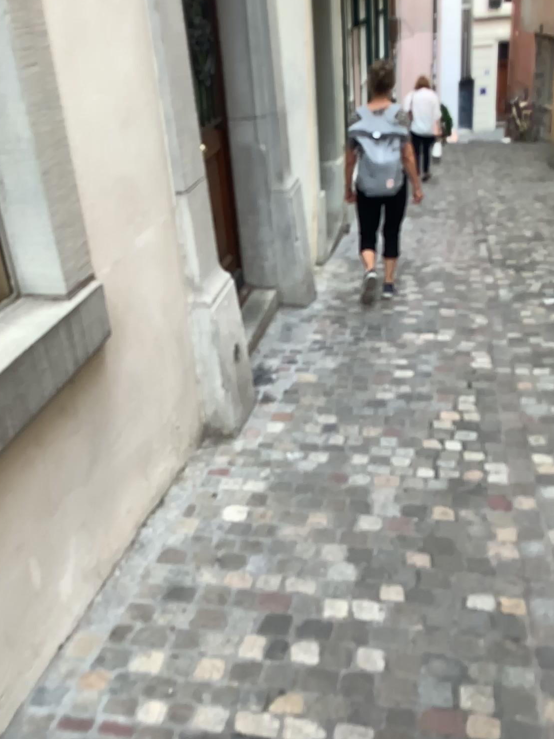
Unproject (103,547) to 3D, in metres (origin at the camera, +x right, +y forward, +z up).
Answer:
(-0.57, 2.55, -0.58)

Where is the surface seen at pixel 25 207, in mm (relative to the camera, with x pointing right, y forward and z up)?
(-691, 2137, 445)

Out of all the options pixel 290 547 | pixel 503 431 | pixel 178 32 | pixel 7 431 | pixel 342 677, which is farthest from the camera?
pixel 503 431

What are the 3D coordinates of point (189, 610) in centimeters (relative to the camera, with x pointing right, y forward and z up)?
(-26, 233, -72)

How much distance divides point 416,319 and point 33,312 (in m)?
3.22

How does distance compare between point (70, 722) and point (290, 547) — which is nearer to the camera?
point (70, 722)

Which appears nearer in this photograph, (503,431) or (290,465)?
(290,465)

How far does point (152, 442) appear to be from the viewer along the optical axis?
295 cm

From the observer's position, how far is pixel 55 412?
2.14 metres

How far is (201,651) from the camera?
2155 millimetres

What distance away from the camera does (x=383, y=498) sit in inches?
115

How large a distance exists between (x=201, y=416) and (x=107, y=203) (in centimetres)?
123

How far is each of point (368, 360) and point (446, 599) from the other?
2.08 meters

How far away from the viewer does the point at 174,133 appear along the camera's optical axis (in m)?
3.09

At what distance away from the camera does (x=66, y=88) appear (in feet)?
7.23

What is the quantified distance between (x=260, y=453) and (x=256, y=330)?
5.46 feet

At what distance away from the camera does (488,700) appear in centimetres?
197

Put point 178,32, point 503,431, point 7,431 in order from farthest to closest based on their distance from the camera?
point 503,431 > point 178,32 > point 7,431

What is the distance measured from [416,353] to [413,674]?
2.53 meters

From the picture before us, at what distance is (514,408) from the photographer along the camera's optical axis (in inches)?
143

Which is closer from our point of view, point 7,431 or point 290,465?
point 7,431

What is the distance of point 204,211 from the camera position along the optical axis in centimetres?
340

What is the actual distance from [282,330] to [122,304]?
7.54 feet
